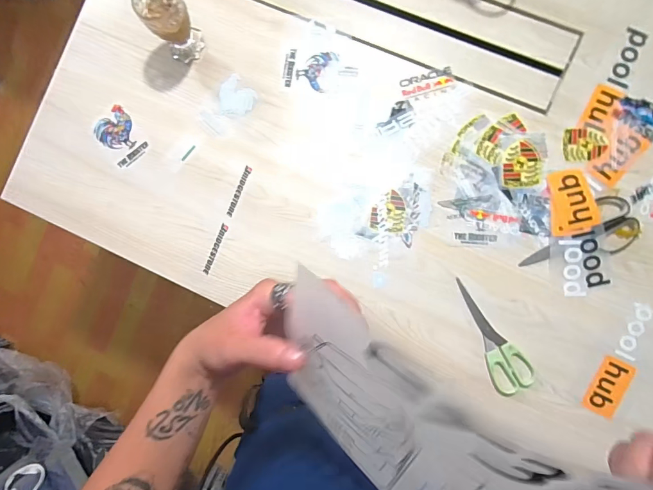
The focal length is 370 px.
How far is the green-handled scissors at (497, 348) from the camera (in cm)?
61.7
